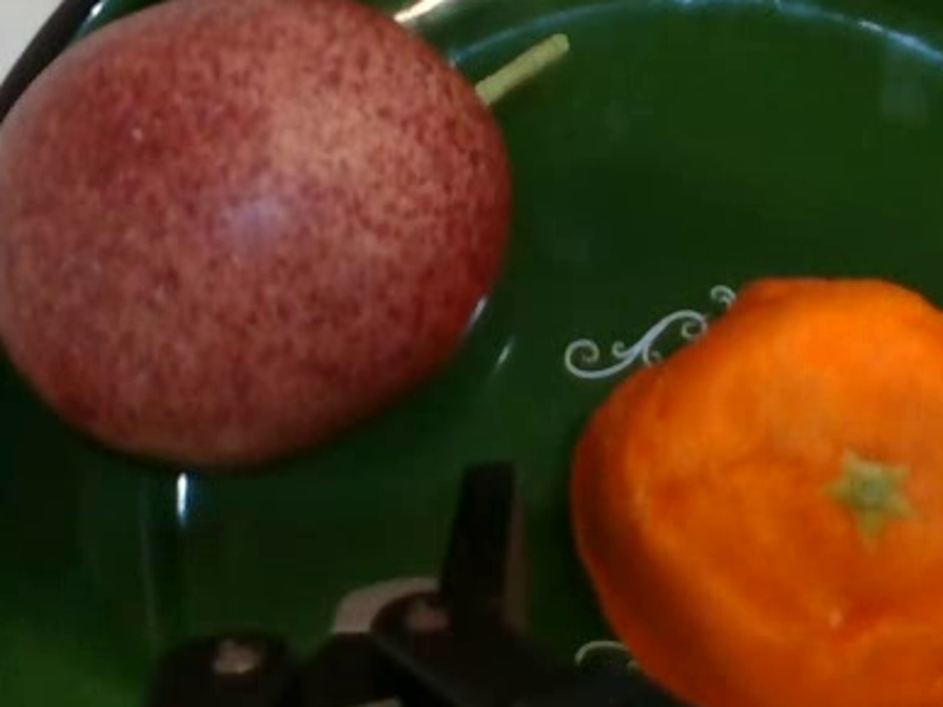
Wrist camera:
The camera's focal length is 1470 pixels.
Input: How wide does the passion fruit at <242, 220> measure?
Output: It measures about 0.066 m.
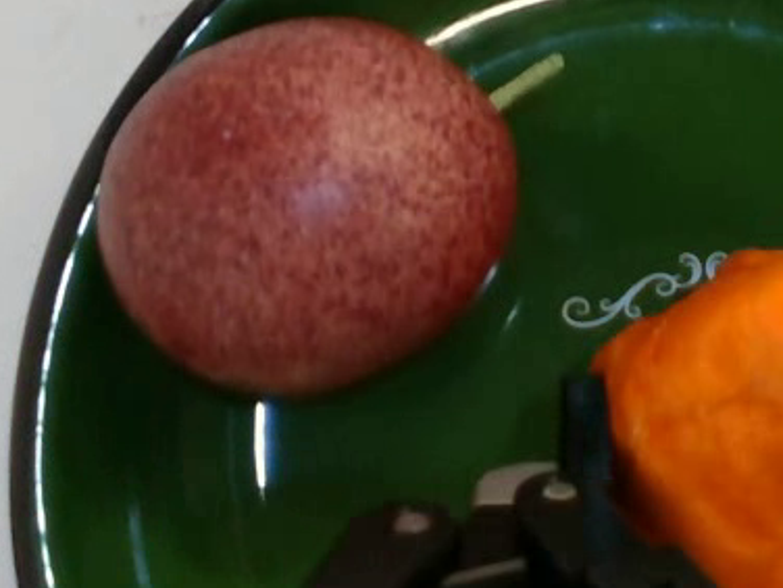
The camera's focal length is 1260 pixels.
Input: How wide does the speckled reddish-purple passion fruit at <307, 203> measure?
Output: It measures about 0.065 m.
